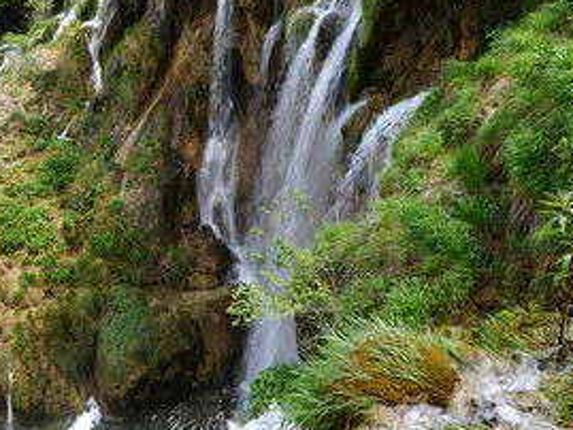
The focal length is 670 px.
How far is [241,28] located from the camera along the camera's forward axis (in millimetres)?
13770

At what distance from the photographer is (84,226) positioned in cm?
1609

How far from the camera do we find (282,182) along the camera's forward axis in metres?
11.4

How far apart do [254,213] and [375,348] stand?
9359 mm

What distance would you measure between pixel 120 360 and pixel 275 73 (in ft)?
20.4

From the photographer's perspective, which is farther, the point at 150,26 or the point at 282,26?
the point at 150,26

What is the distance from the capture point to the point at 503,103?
21.7ft

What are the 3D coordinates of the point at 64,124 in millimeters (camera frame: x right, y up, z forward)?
(-6730, 2745, 19718)

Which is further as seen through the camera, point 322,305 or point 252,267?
point 252,267

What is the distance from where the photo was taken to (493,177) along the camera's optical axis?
20.6ft

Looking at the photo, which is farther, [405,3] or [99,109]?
[99,109]

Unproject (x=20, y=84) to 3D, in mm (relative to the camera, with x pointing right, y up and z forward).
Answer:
(-8454, 4151, 20391)

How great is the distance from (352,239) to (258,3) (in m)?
8.48

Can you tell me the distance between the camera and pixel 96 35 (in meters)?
20.2

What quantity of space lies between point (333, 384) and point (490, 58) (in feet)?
15.9

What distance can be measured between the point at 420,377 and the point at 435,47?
6.32 meters

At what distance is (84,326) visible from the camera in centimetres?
1404

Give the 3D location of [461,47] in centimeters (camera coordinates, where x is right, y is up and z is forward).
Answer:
(230, 224, 907)

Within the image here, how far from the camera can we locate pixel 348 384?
412 centimetres

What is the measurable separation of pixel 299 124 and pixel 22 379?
24.9ft

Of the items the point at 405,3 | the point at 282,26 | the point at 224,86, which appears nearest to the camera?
the point at 405,3

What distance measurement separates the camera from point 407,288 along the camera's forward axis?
223 inches

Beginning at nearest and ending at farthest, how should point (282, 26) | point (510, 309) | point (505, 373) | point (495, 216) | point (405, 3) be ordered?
point (505, 373), point (510, 309), point (495, 216), point (405, 3), point (282, 26)
